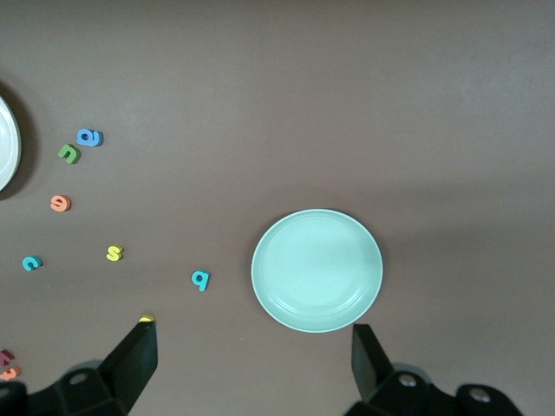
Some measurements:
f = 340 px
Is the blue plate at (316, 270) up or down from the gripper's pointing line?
Down.

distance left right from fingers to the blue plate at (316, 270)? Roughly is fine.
0.07 metres to the right.

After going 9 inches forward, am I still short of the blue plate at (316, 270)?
Yep.

